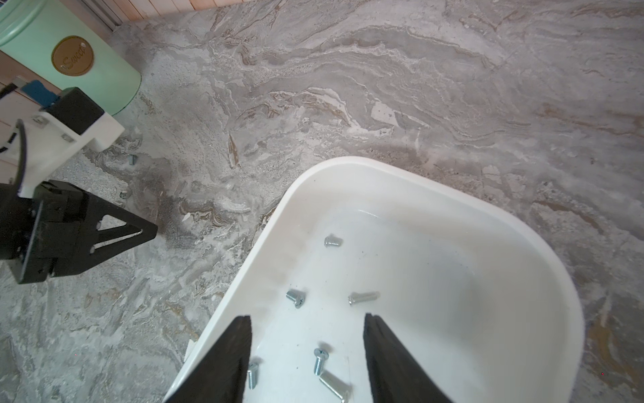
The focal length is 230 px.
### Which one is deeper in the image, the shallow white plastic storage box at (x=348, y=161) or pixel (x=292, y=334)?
Pixel (x=292, y=334).

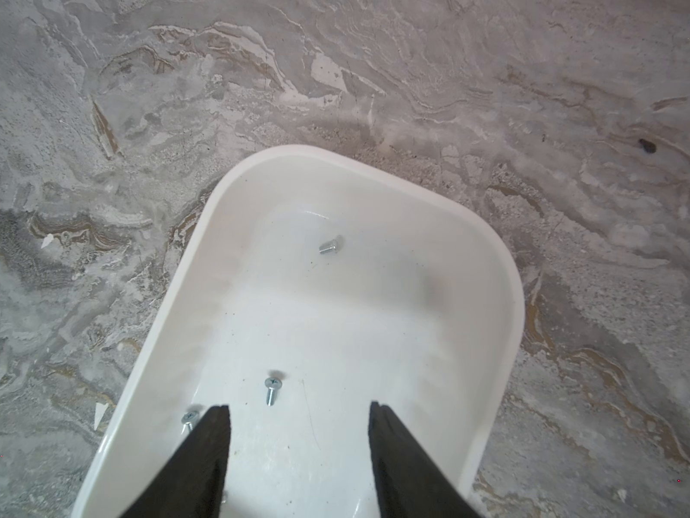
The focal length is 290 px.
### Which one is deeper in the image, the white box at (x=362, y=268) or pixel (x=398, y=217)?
The white box at (x=362, y=268).

